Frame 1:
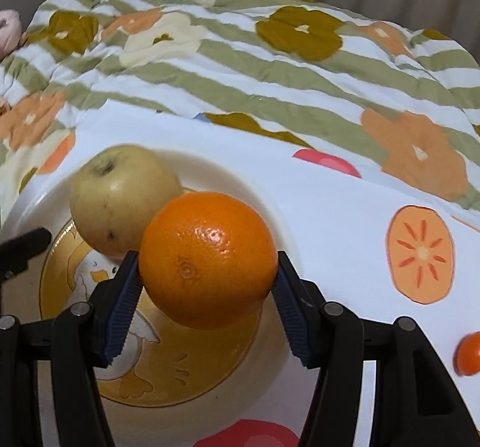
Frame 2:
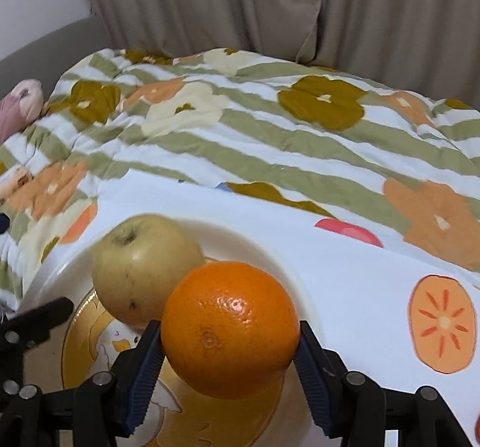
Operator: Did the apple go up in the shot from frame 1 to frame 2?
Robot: no
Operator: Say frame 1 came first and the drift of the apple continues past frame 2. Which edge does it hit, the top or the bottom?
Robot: the bottom
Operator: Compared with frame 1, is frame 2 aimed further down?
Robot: no
